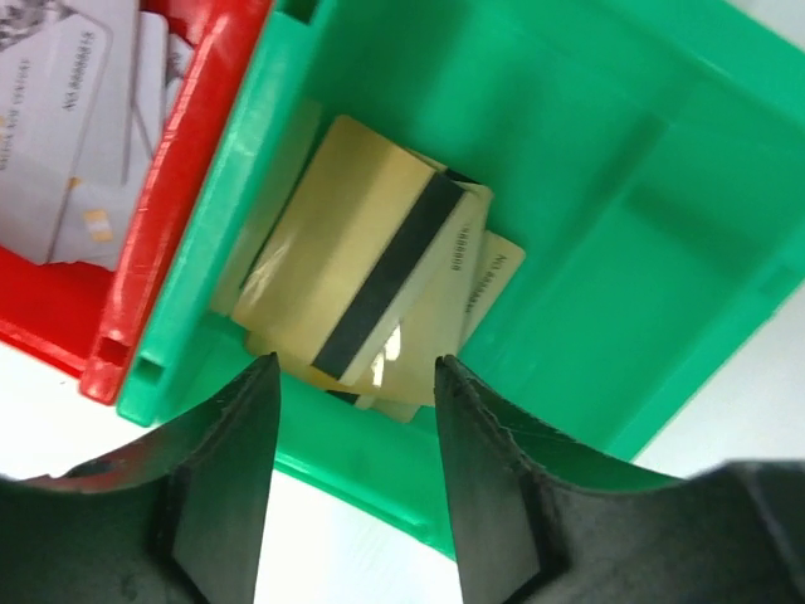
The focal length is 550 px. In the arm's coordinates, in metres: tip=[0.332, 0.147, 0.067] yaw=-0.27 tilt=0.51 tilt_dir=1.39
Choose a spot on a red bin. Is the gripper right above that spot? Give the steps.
Red bin: pixel (66, 311)
Where the gripper would land: (364, 302)
Offset right in the image ≈ -0.102 m
Offset up in the image ≈ 0.000 m
Image right, in the arm's axes = (cos(yaw), sin(yaw)) = (cos(-0.27), sin(-0.27)) = (0.964, -0.267)
Image up, in the arm's axes = (-sin(yaw), cos(yaw)) = (0.267, 0.964)
Move = offset right × image right + offset up × image up = -0.102 × (0.964, -0.267) + 0.000 × (0.267, 0.964) = (-0.098, 0.027) m
Goal = tip + move = (0.332, 0.147) + (-0.098, 0.027) = (0.234, 0.174) m
Length of the move = √((-0.098)² + 0.027²) = 0.102 m
Lined up (within 0.02 m)? 0.102 ≥ 0.02, so no
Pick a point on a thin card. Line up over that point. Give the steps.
Thin card: pixel (10, 62)
Where the gripper would land: (364, 302)
Offset right in the image ≈ -0.111 m
Offset up in the image ≈ 0.078 m
Image right, in the arm's axes = (cos(yaw), sin(yaw)) = (cos(-0.27), sin(-0.27)) = (0.964, -0.267)
Image up, in the arm's axes = (-sin(yaw), cos(yaw)) = (0.267, 0.964)
Move = offset right × image right + offset up × image up = -0.111 × (0.964, -0.267) + 0.078 × (0.267, 0.964) = (-0.086, 0.105) m
Goal = tip + move = (0.332, 0.147) + (-0.086, 0.105) = (0.246, 0.252) m
Length of the move = √((-0.086)² + 0.105²) = 0.136 m
Lined up to begin with (within 0.02 m)? 0.136 ≥ 0.02, so no
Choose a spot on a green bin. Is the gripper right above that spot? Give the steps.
Green bin: pixel (518, 72)
Where the gripper would land: (364, 302)
Offset right in the image ≈ 0.048 m
Offset up in the image ≈ 0.075 m
Image right, in the arm's axes = (cos(yaw), sin(yaw)) = (cos(-0.27), sin(-0.27)) = (0.964, -0.267)
Image up, in the arm's axes = (-sin(yaw), cos(yaw)) = (0.267, 0.964)
Move = offset right × image right + offset up × image up = 0.048 × (0.964, -0.267) + 0.075 × (0.267, 0.964) = (0.066, 0.059) m
Goal = tip + move = (0.332, 0.147) + (0.066, 0.059) = (0.398, 0.206) m
Length of the move = √(0.066² + 0.059²) = 0.089 m
Lined up (within 0.02 m)? 0.089 ≥ 0.02, so no
